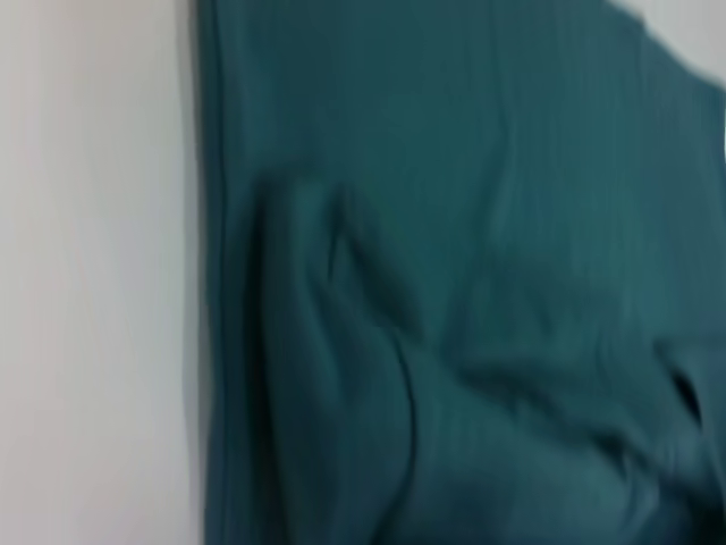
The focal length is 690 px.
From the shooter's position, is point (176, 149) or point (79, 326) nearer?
point (79, 326)

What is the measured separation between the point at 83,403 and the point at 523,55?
12.18 inches

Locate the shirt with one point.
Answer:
[454, 228]

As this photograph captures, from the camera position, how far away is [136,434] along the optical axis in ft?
0.653

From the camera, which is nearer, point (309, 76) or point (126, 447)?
point (126, 447)

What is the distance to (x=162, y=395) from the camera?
20.7 centimetres

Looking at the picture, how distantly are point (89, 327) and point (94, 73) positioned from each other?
7.8 centimetres

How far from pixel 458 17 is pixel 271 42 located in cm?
12.8

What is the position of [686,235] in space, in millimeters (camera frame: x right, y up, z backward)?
(246, 31, -518)

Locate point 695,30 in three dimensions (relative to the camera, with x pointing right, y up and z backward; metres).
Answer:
(0.310, 0.225, -0.635)

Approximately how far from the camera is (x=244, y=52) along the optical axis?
25.4 cm

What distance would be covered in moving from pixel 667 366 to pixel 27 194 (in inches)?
15.43

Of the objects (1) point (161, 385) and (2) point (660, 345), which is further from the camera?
(2) point (660, 345)

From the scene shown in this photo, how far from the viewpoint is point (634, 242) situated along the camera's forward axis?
450 millimetres

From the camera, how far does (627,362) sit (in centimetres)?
40.4

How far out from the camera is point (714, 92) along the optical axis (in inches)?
24.68

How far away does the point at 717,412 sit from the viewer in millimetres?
483

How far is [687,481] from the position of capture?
1.371 ft
